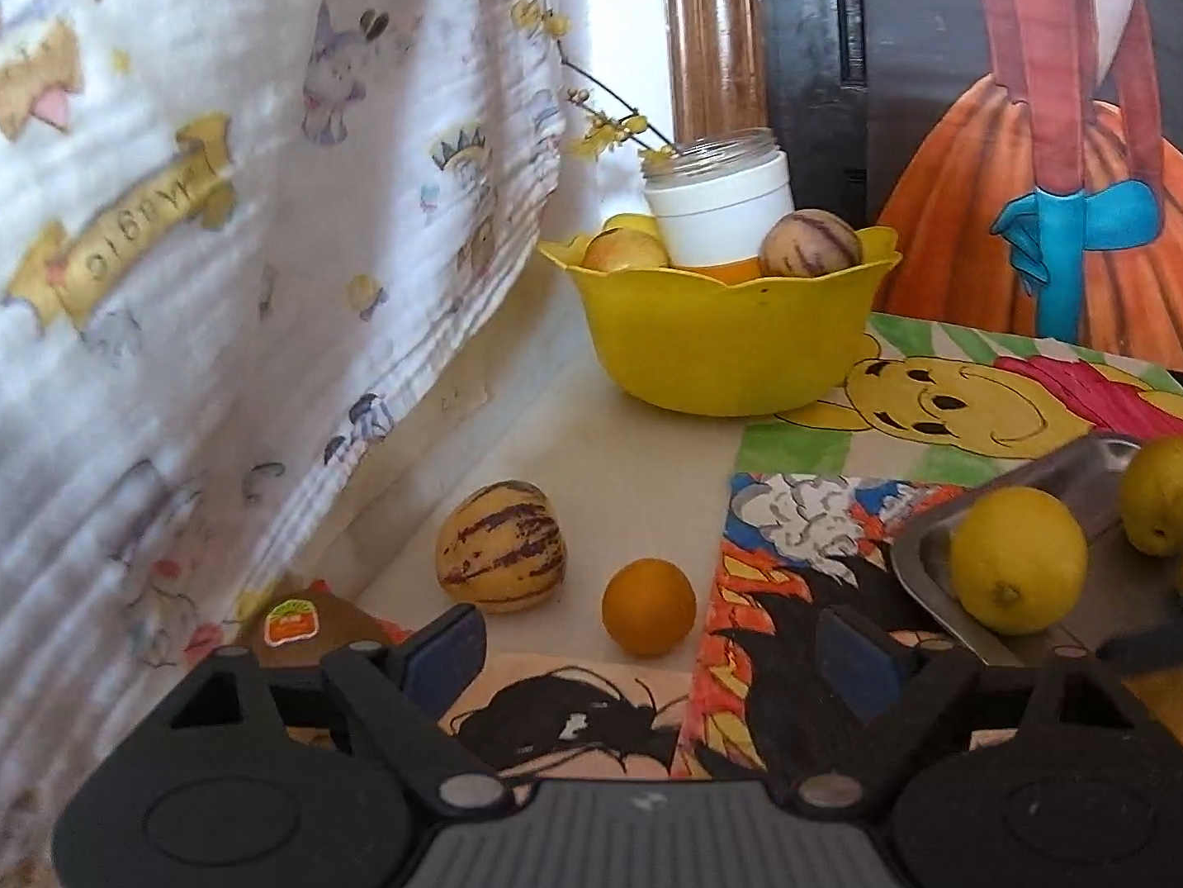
In this image, is the small orange at pixel [647, 608] narrower than 20 mm? Answer yes or no.
no
Give me the direct distance from the metal tray at pixel [1129, 590] to the yellow bowl at pixel [688, 344]. Tell me briefly.
About 247 mm apart.
what is distance of the small orange at pixel [647, 608] to the camera
Tell me briefly.
200 mm or so.
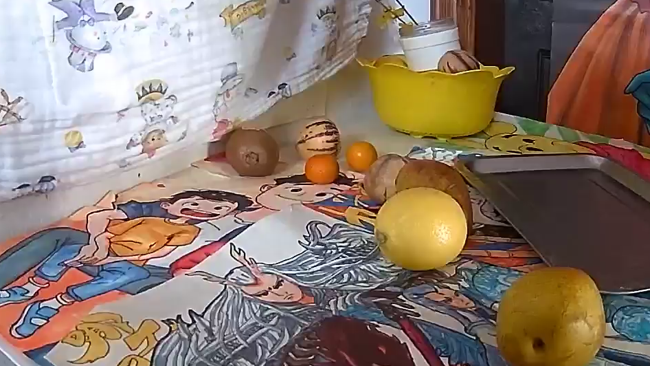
In this image, is the brown fruit at pixel [251, 148] narrower than 34 mm? Answer yes or no.
no
Give me the direct distance from the yellow bowl at pixel [445, 105] to the metal tray at pixel [587, 214]. Tell me briefly.
About 266 mm apart.
what is distance of the yellow bowl to the camera
Tell me briefly.
619 mm or so.
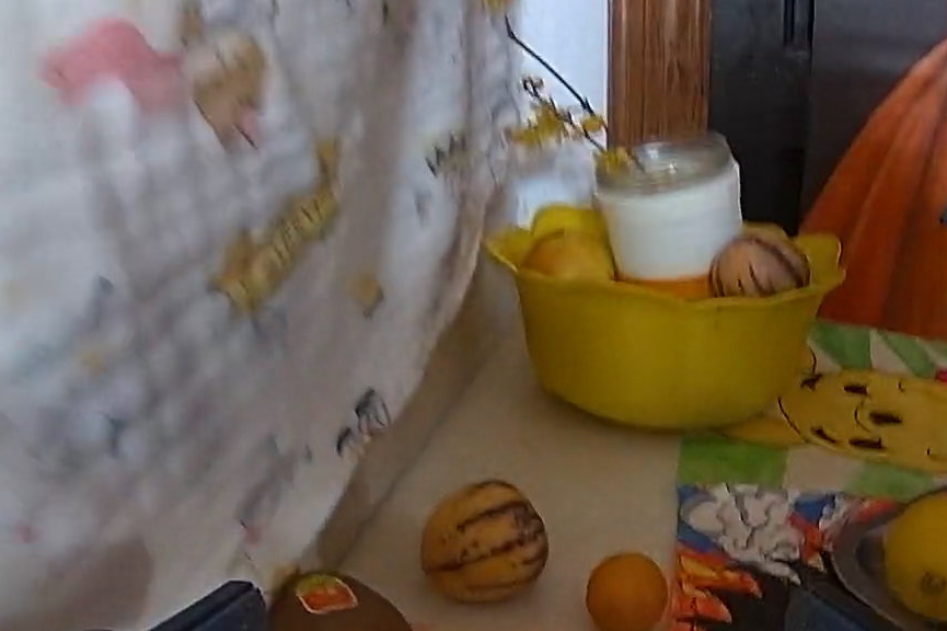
In this image, is the striped melon at pixel [486, 549] narrower than 38 mm? Answer yes or no.
no
Give me the direct distance from the striped melon at pixel [486, 549] to the yellow bowl at pixel [638, 356]. Tell me briefly.
About 159 mm apart.
what is distance of the yellow bowl to the camera
Tell me briefly.
426 mm or so.
